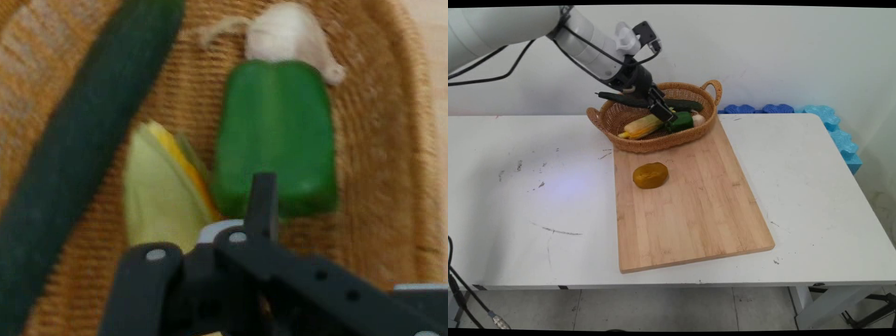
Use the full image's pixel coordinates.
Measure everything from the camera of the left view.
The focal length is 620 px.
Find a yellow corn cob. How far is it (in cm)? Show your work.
Position in the image: (160, 188)
Edges: (123, 186), (205, 186)
Apparent size = 205 − 123 = 82 px
Actual size ≈ 4.0 cm
Depth = focal length × actual size / apparent size = 620 × 4.0 / 82 = 30.2 cm
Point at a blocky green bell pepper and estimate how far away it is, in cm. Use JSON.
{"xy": [276, 136], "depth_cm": 28.8}
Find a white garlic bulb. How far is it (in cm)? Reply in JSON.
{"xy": [283, 36], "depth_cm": 32.2}
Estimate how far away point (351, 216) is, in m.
0.336
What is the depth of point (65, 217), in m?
0.309
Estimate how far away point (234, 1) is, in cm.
37.6
